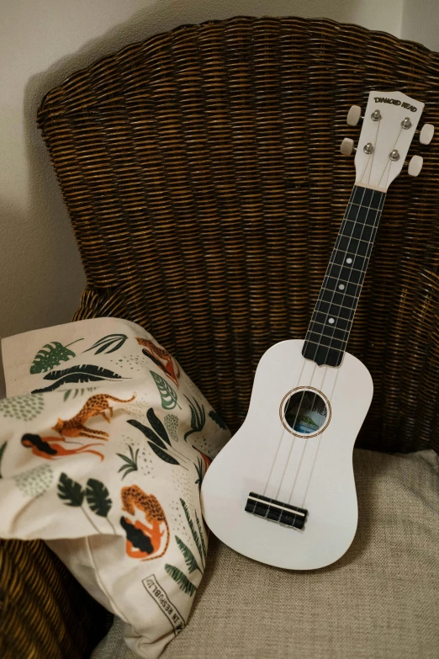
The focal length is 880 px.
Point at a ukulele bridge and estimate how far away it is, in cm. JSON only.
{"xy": [276, 511], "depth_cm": 92.0}
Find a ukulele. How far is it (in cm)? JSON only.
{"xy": [312, 384], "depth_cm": 95.8}
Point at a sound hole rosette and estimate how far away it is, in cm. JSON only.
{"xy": [286, 404], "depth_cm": 95.9}
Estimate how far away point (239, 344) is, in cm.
111.7
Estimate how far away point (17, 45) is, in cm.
97.0
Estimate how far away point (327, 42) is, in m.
0.944
